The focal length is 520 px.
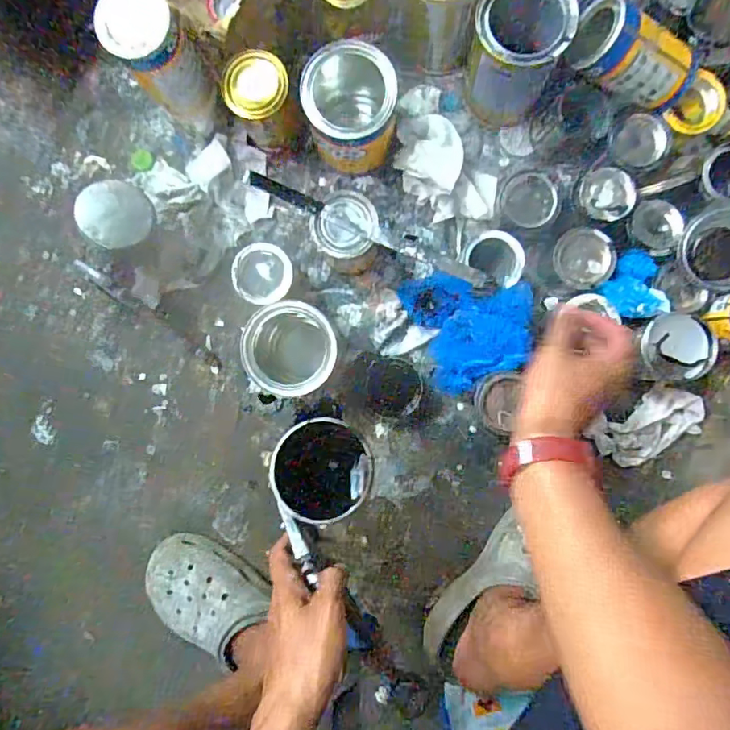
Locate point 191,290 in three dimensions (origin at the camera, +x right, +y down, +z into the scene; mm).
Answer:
(-235, -101, 705)

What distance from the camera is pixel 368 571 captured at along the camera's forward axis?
2.304ft

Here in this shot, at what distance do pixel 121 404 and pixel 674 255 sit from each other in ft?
2.401

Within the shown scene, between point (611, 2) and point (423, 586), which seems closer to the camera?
point (611, 2)

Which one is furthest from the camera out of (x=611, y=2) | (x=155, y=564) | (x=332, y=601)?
(x=155, y=564)

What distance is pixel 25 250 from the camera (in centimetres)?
71.0

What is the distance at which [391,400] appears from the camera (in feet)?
2.305

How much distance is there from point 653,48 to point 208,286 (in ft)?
1.919

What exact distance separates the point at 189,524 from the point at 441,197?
1.800 feet

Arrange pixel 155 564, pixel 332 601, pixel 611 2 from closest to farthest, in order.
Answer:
pixel 332 601 → pixel 611 2 → pixel 155 564

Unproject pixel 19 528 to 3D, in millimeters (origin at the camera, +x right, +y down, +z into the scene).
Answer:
(-479, 226, 721)

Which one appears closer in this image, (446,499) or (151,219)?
(151,219)

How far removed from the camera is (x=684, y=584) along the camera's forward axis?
1.153ft

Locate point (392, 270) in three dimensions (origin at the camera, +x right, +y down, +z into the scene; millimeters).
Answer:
(37, -127, 698)

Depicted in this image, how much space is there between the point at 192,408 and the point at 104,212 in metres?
0.274

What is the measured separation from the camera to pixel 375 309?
0.695 m

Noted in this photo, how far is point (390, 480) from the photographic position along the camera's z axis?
69.9cm

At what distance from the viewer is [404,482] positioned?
70.4cm

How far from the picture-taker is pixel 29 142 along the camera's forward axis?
70.4cm

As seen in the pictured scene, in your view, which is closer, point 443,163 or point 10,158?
point 443,163

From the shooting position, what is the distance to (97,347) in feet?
2.352

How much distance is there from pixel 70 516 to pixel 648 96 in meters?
0.900

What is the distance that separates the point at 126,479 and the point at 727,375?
31.77 inches
